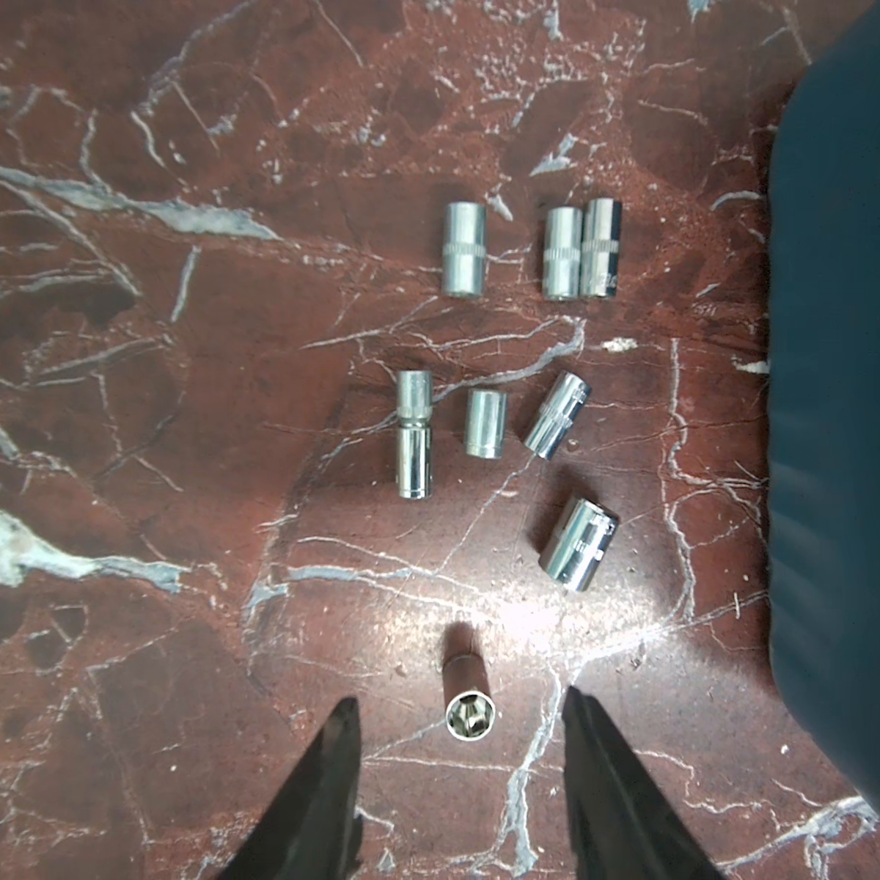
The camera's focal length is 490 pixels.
For this frame, decide whether the end effector is aligned with the upright socket seen at [472, 711] to within 1 inch.
a) No
b) Yes
a) No
Give the distance from the end effector fingertips to the storage box seen at [845, 457].
a) 4.3 inches
b) 2.0 inches
a) 4.3 inches
With 0.8 inches more along my pointing direction, would I still be short of the upright socket seen at [472, 711]?
a) No
b) Yes
b) Yes
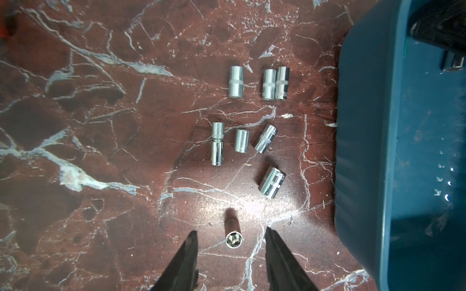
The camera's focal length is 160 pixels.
For this frame, decide whether the end effector is aligned with the upright socket seen at [234, 238] to within 1 inch.
a) Yes
b) No
b) No
Give the distance from the end effector fingertips to the small chrome steel sockets seen at [241, 140].
a) 2.9 inches
b) 5.5 inches
c) 10.2 inches
d) 1.6 inches
a) 2.9 inches
With 2 inches more along my pointing direction, would I still be short of the box seen at [373, 150]?
a) Yes
b) No
b) No
